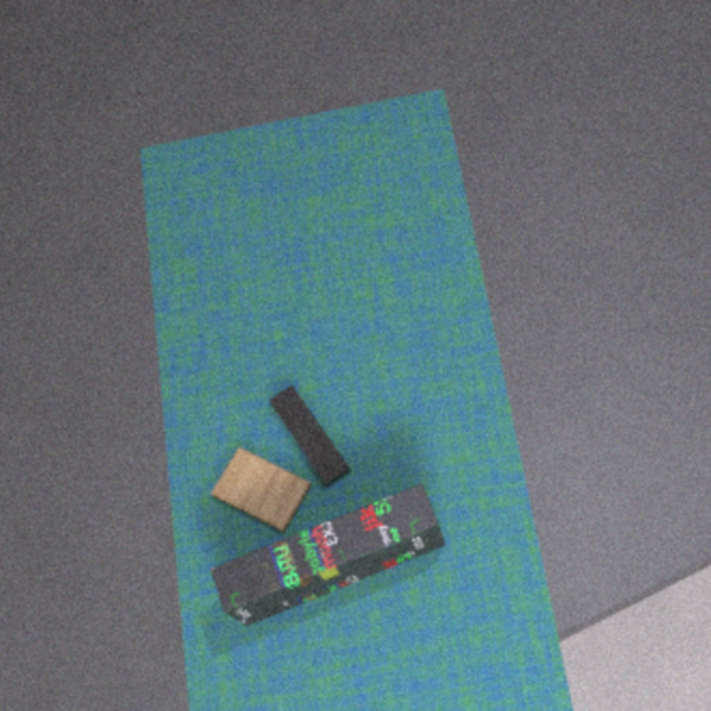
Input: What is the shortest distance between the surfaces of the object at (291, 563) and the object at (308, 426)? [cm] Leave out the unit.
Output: 4.1
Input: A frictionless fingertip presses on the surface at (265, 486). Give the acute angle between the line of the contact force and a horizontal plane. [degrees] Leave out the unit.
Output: 90
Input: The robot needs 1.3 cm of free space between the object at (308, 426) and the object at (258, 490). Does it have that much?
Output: No
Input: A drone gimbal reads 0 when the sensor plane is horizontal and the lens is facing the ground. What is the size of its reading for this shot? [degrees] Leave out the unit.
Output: 26
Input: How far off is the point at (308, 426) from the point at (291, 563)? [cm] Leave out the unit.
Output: 11.8
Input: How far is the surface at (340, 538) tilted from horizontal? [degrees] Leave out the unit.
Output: 0
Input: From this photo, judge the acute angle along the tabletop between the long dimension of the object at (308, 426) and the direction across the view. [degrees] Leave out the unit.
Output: 57
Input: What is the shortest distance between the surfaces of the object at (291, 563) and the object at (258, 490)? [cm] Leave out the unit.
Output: 2.2
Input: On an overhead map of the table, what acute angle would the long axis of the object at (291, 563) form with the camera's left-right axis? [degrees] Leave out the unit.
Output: 20
